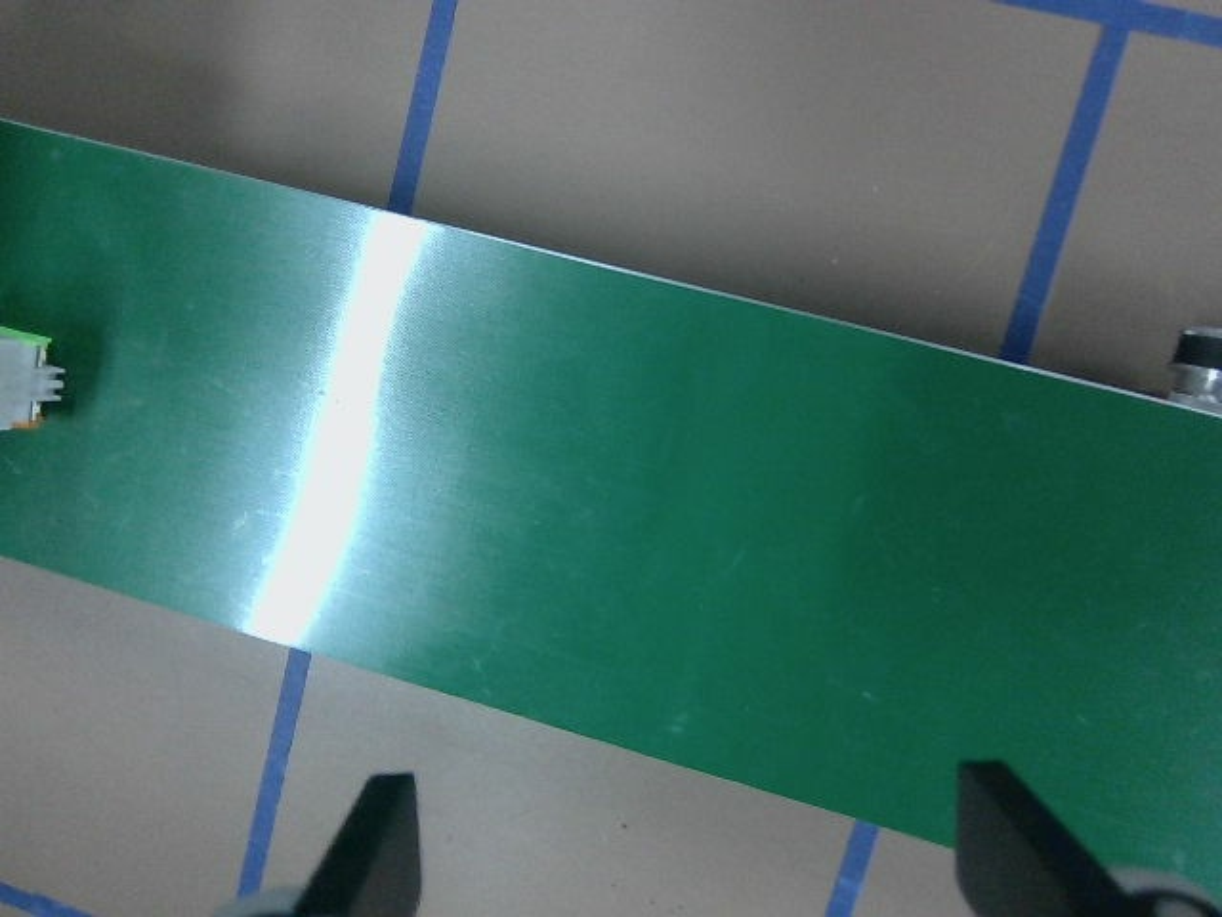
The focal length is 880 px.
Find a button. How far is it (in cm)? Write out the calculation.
Location: (29, 384)
Edges: (32, 335), (32, 423)
Apparent size = 423 - 335 = 88 px
Physical size ≈ 2.9 cm
Distance from the camera = focal length * physical size / apparent size = 880 * 2.9 / 88 = 29.0 cm
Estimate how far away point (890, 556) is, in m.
0.272
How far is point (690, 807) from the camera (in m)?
0.361
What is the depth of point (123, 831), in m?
0.399
